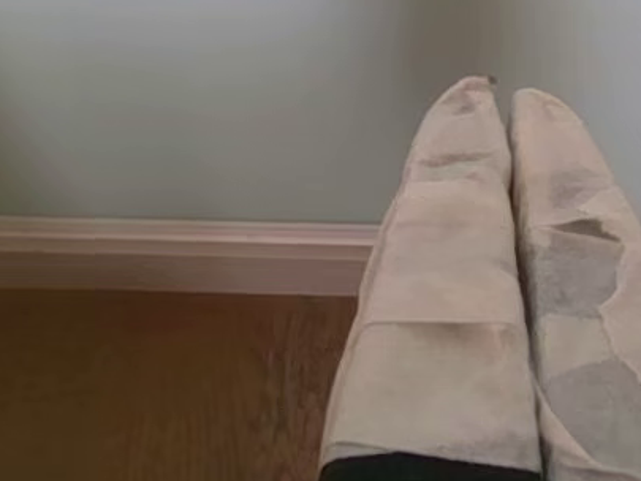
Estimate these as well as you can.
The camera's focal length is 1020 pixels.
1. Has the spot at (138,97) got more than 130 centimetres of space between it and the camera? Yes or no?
No.
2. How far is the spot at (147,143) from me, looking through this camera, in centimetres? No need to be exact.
77 centimetres.
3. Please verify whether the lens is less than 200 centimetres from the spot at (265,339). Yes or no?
Yes.
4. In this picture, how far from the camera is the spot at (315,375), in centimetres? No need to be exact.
87 centimetres.
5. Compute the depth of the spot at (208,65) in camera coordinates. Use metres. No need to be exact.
0.70 metres.
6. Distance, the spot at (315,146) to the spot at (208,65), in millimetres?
111 millimetres.
